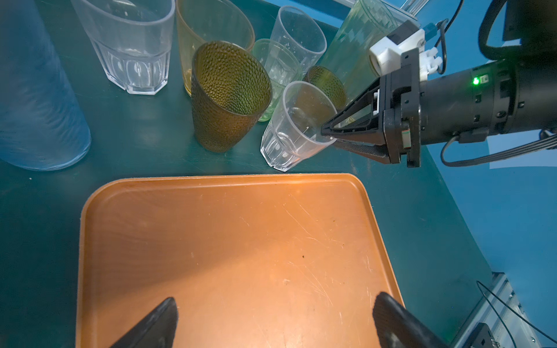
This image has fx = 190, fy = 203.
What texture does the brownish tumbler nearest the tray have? Small dimples all over
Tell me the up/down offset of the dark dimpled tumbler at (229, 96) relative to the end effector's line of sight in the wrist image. 7.7 cm up
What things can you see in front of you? Several glasses and tumblers, an orange tray, a robot gripper
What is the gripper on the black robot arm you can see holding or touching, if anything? A clear glass, tilted over
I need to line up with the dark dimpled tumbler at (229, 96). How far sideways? 5.3 cm to the left
